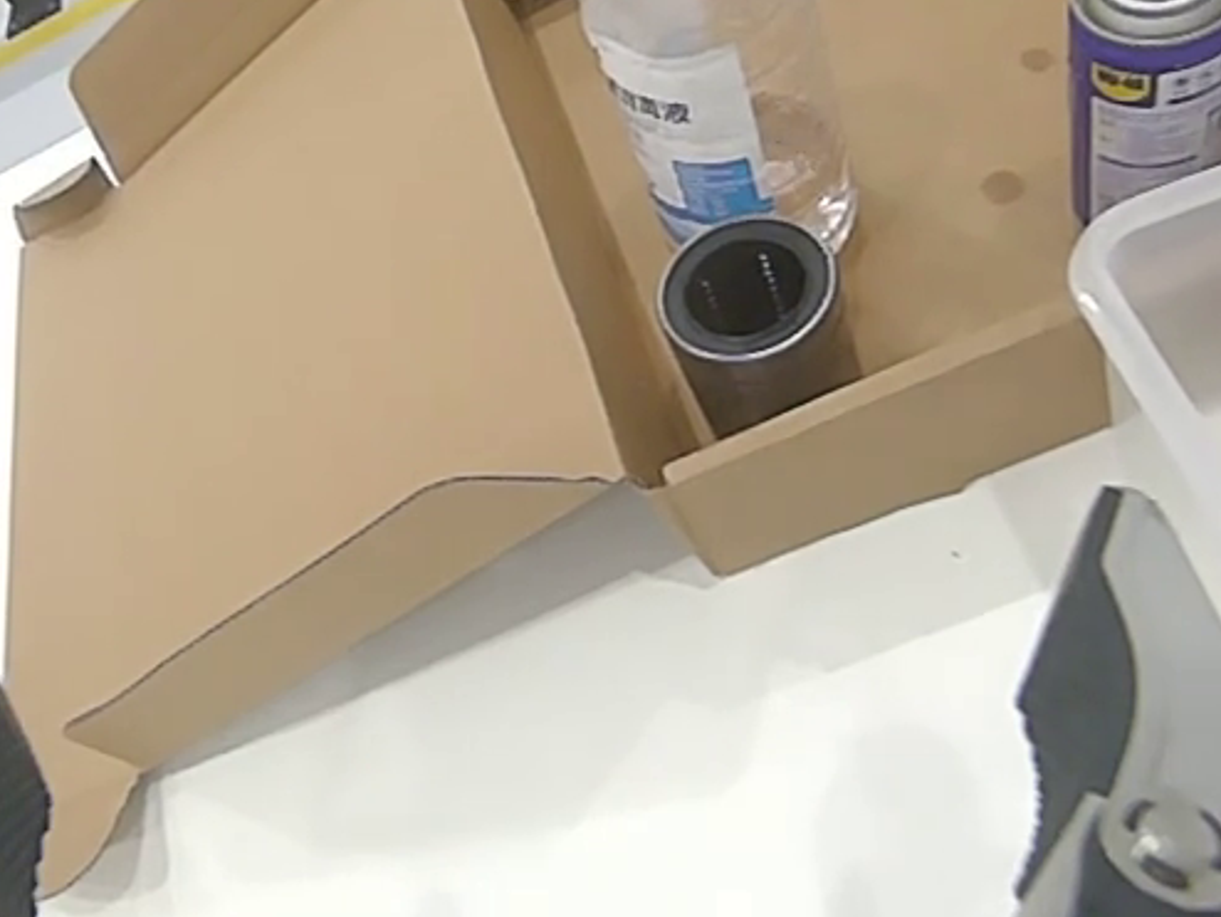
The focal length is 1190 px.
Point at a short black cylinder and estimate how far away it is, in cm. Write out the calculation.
Location: (757, 327)
Endpoints: (674, 352), (839, 279)
Size in pixels = √((839 − 674)² + (352 − 279)²) = 180 px
Actual size ≈ 4.9 cm
Depth = focal length × actual size / size in pixels = 1190 × 4.9 / 180 = 32.4 cm
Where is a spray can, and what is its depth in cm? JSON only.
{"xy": [1162, 11], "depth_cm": 28.8}
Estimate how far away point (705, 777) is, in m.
0.340
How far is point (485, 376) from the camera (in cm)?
36.5
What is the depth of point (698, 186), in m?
0.364
